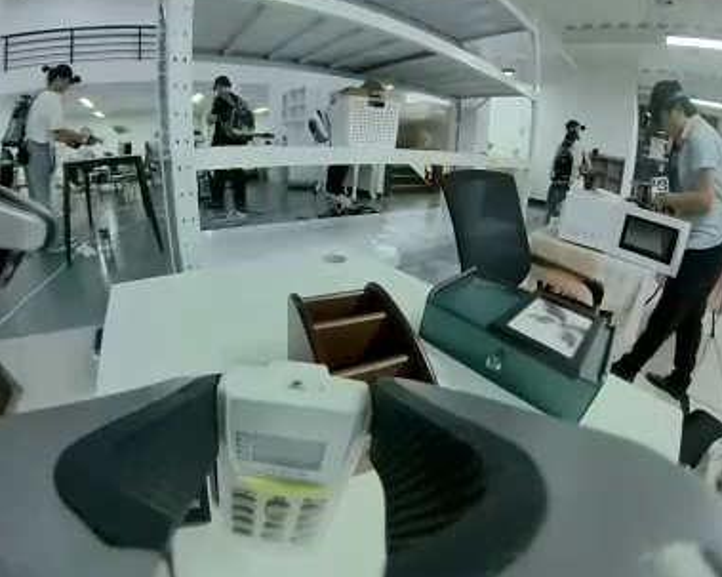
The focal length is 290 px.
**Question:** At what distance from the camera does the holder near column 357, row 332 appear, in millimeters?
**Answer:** Somewhere near 298 mm.

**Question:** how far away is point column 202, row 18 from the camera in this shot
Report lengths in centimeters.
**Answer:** It's about 52.1 cm away.

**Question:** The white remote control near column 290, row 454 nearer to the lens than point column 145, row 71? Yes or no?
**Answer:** Yes.

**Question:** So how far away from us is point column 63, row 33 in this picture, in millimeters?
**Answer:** About 2205 mm from the camera.

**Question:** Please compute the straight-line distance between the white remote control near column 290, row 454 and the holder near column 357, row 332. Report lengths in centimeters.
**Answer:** About 18.9 cm, straight-line.

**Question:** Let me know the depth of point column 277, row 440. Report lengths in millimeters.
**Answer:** About 109 mm.

